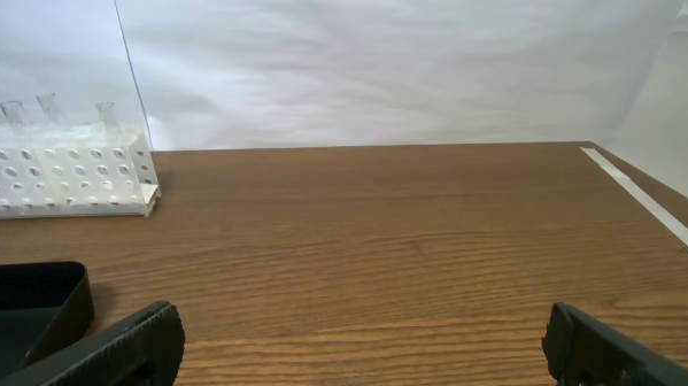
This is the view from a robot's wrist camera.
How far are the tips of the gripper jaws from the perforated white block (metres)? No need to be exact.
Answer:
roughly 0.45 m
